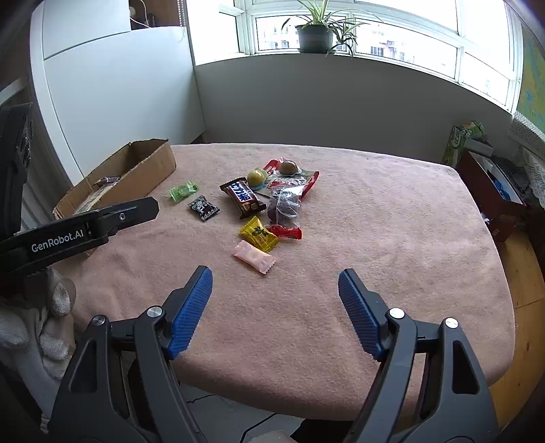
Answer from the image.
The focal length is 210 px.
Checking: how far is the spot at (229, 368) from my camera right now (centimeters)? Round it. 14
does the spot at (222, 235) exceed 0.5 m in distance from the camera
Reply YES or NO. NO.
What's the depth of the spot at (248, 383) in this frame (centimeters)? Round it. 13
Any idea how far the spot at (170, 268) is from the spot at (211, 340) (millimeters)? 103
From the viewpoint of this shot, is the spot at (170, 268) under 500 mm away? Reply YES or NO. YES.
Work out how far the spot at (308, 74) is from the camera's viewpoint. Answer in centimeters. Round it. 64
